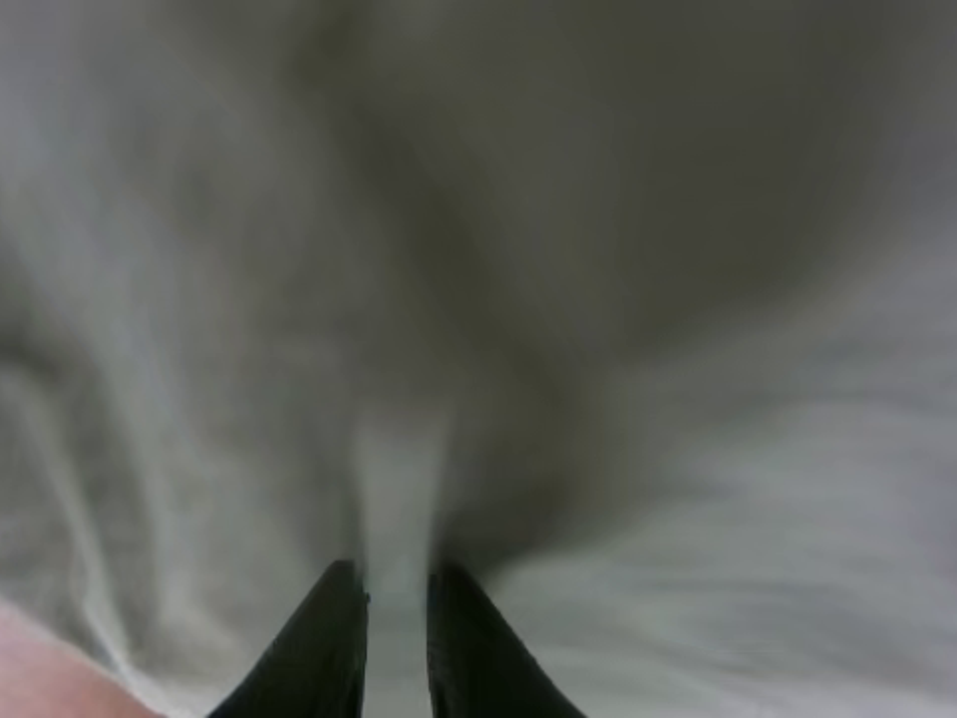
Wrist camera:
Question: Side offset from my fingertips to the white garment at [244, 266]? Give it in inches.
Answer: 0.9 inches to the left

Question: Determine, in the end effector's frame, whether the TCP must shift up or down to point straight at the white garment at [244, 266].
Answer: up

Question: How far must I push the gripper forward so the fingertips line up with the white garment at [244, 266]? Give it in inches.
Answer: 0.9 inches

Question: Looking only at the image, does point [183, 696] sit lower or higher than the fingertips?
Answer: lower

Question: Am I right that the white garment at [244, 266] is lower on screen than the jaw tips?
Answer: no

